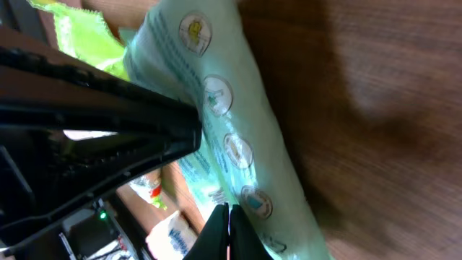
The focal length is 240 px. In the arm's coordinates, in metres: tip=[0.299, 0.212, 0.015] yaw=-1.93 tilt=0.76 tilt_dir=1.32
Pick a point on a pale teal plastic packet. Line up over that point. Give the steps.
Pale teal plastic packet: at (188, 60)
Where the gripper would land: (270, 180)
Gap right in the picture ≈ -0.017 m
Gap up in the picture ≈ 0.060 m
Picture right, in the arm's axes = (cos(yaw), sin(yaw)) = (cos(-1.93), sin(-1.93)) = (-0.352, -0.936)
Picture up, in the arm's axes = (-sin(yaw), cos(yaw)) = (0.936, -0.352)
Move = gap right × picture right + gap up × picture up = -0.017 × (-0.352, -0.936) + 0.060 × (0.936, -0.352) = (0.062, -0.005) m
New position = tip + move = (0.299, 0.212) + (0.062, -0.005) = (0.361, 0.207) m
Distance to move = √(0.062² + (-0.005)²) = 0.062 m
Lined up to begin with (within 0.02 m)? 0.062 ≥ 0.02, so no
